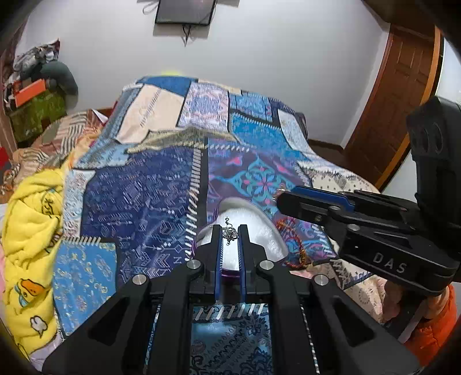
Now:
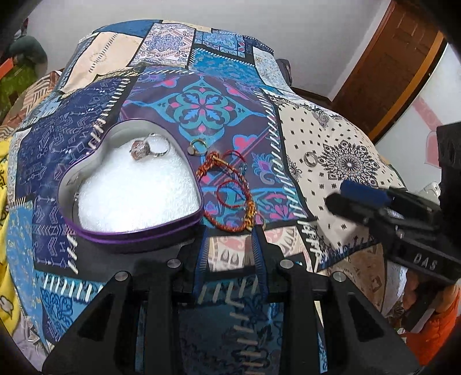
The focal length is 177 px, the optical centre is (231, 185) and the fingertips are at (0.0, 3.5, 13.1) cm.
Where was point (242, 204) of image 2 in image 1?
[297, 251]
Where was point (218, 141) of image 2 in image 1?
[278, 210]
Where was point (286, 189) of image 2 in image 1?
[321, 240]
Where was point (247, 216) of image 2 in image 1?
[302, 258]
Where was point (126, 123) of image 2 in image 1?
[226, 200]
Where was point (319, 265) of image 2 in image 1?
[344, 285]
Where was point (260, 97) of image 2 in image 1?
[298, 172]
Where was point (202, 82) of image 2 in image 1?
[260, 161]
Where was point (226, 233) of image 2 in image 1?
[292, 269]
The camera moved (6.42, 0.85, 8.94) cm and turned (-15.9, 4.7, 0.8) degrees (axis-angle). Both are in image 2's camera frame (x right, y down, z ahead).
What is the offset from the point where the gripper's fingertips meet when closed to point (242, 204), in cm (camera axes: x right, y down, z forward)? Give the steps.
In image 1: (297, 251)
Lens distortion: too large to triangulate
Depth: about 15.5 cm
Right of the camera = (x - centre x) * depth / focal length = (242 - 231) * 15.5 / 177 = 1.0 cm
Down from the camera = (y - centre y) * depth / focal length = (204 - 185) * 15.5 / 177 = 1.7 cm
Offset = (right, down, depth) - fingertips = (1.0, 1.7, 15.5) - (0.0, 3.5, 13.1) = (1.0, -1.8, 2.4) cm
Between the fingers? no
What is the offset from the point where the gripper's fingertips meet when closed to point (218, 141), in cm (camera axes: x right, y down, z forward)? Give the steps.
In image 1: (278, 210)
Lens distortion: small
Without the rotation = (278, 210) rotated by (15.9, -4.7, -0.8) degrees = (263, 160)
Shift in x = 263 - 218 = 45 px
Pixels from centre = 263 - 231 = 32 px
Depth = (focal length * move right - pixels from centre * move ahead) / shift = (177 * 6.42 - 32 * 8.94) / 45 = (1136.34 - 286.08) / 45 = 850.26 / 45 = 18.9 cm
Right of the camera: about -1.4 cm
Down from the camera: about -4.9 cm
Offset = (right, down, depth) - fingertips = (-1.4, -4.9, 18.9) - (0.0, 3.5, 13.1) = (-1.4, -8.4, 5.8) cm
Between the fingers? no
